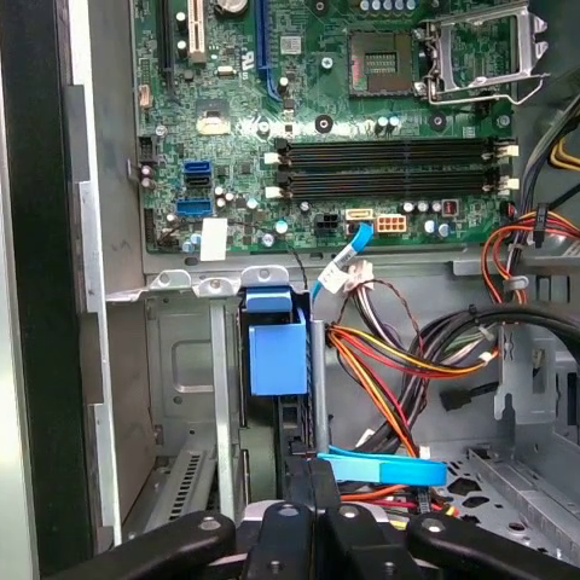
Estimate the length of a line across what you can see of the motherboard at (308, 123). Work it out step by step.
Actual size: about 24.2 cm
Edges: (138, 127), (511, 120)
Size in pixels = sqrt((511 - 138)^2 + (127 - 120)^2) = 373 px
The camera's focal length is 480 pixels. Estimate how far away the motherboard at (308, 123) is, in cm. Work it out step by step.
Distance = focal length * actual size / size in pixels = 480 * 24.2 / 373 = 31.1 cm
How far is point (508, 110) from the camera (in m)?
0.309
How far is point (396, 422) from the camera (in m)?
0.262
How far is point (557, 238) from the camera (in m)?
0.281
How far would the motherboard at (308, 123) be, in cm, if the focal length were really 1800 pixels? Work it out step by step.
Distance = focal length * actual size / size in pixels = 1800 * 24.2 / 373 = 116.8 cm
